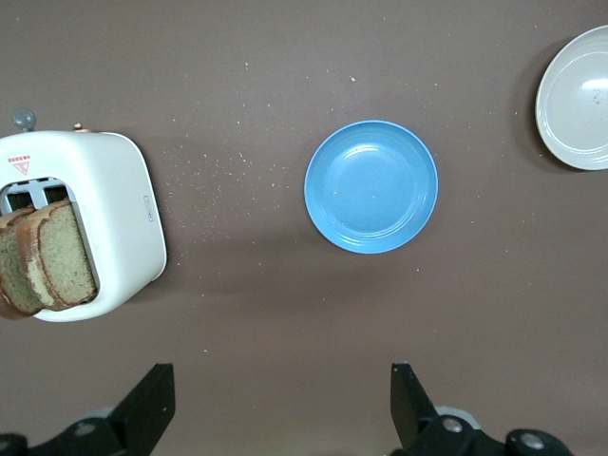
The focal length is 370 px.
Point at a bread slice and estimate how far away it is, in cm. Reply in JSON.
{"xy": [49, 241], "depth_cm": 36.5}
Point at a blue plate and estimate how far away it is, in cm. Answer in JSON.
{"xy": [370, 184], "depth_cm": 56.1}
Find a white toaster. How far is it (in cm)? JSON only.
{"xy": [98, 170], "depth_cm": 42.0}
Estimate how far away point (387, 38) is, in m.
0.52
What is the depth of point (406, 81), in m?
0.54
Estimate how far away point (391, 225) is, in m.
0.57
